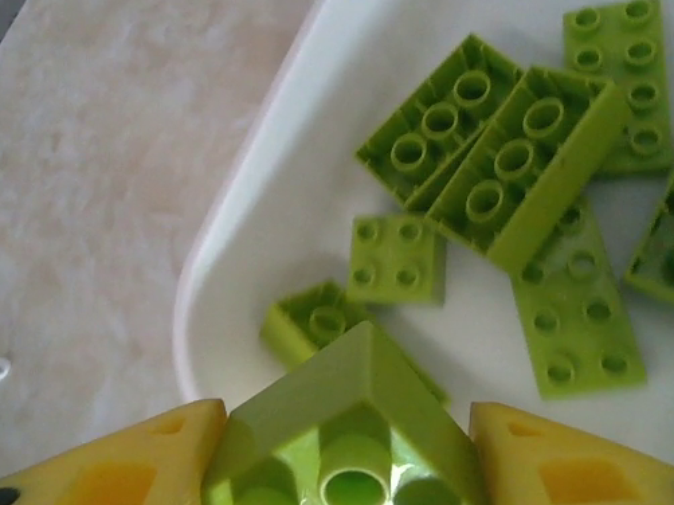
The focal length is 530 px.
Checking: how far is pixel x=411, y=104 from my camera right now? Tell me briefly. About 19.8 cm from the camera.
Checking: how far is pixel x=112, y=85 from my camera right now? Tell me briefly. About 30.4 cm from the camera.
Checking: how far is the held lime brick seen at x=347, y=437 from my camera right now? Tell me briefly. About 7.1 cm from the camera.
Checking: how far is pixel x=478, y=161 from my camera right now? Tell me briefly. About 17.8 cm from the camera.
